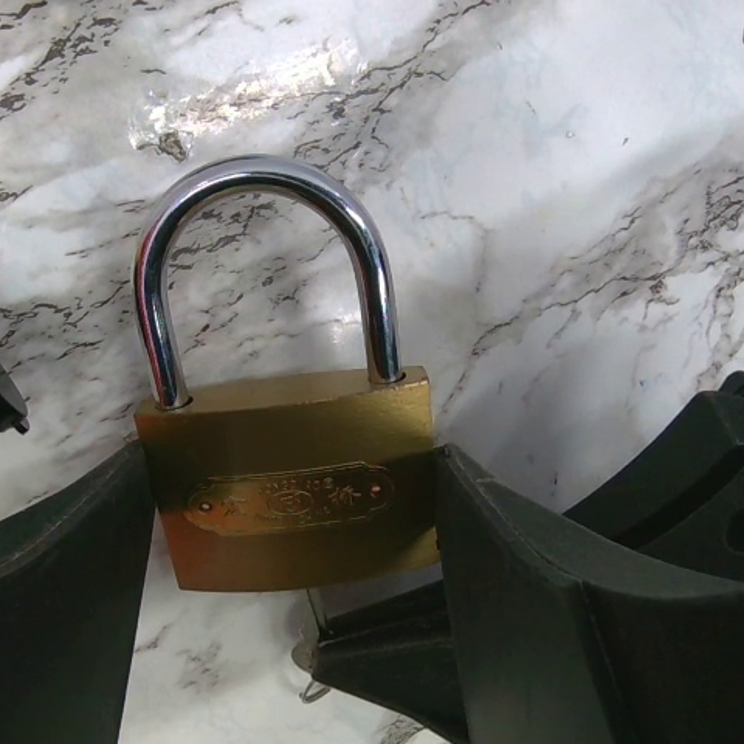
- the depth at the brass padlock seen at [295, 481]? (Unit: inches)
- 5.4 in
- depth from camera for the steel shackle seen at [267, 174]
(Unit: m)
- 0.113 m
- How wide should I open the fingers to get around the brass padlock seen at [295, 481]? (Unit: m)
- 0.054 m
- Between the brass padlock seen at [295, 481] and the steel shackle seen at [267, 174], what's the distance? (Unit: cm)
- 6.6 cm
